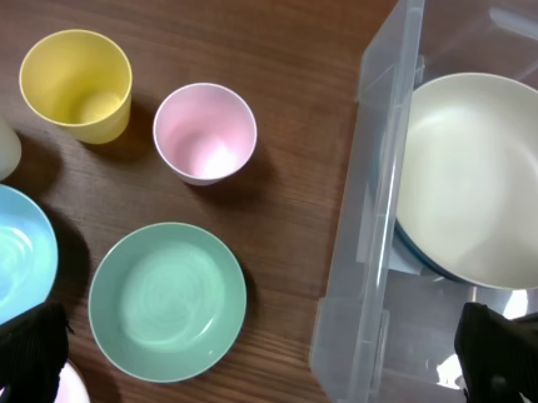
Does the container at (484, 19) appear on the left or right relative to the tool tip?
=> right
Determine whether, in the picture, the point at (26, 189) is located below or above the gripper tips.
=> above
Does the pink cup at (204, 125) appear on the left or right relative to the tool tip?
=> left
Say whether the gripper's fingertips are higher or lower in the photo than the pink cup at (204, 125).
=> lower
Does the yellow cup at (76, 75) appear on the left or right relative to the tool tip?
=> left
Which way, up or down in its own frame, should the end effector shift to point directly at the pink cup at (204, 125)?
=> down
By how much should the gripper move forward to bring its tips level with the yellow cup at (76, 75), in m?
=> 0.276
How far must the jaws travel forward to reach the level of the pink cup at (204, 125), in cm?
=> 28.6
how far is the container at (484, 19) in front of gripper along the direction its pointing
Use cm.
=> 33.5
